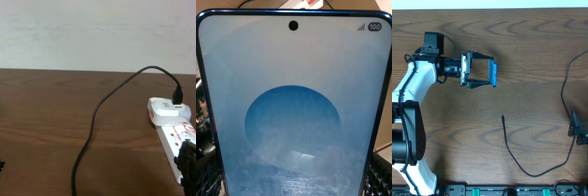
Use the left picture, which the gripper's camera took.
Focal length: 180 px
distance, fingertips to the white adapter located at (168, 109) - 27 centimetres
